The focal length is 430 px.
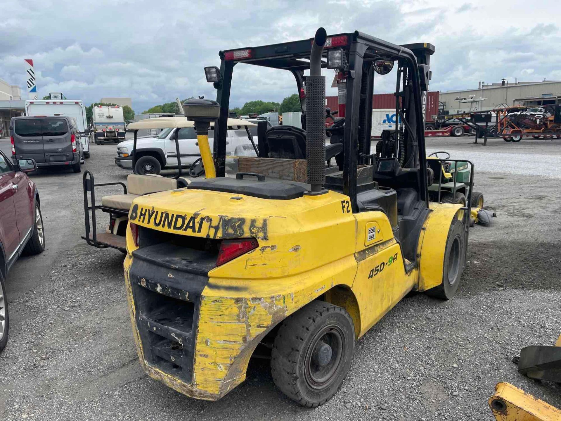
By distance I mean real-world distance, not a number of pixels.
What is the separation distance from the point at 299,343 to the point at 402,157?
258cm

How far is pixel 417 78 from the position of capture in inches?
151

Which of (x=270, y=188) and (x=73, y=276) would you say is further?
(x=73, y=276)

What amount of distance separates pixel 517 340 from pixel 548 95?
184ft

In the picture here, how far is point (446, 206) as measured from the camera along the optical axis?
453cm

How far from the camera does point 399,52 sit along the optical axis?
362 cm

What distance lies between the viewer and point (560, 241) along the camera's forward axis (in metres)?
6.57

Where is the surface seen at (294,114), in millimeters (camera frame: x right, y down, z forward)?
(1075, -7435, 33438)

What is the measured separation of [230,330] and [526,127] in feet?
101

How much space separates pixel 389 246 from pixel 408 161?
1.23 m

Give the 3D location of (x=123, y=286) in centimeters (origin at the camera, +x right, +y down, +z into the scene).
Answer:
(-187, 91, 515)

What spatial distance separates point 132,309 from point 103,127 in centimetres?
3566

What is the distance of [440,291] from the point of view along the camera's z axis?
4.38 metres

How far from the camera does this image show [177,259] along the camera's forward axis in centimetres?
275

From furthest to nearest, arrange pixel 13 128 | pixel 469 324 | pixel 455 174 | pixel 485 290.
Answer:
pixel 13 128
pixel 455 174
pixel 485 290
pixel 469 324

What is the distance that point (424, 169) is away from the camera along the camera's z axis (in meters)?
4.23

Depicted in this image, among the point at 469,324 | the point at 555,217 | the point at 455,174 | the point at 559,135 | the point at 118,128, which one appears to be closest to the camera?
the point at 469,324

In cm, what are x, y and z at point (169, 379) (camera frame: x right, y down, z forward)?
(-68, 104, 265)

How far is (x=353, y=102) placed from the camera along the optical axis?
3.04 meters

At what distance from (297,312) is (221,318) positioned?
0.56m

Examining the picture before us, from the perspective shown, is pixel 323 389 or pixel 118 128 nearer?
pixel 323 389

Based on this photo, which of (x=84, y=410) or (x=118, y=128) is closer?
(x=84, y=410)

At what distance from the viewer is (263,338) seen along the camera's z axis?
115 inches
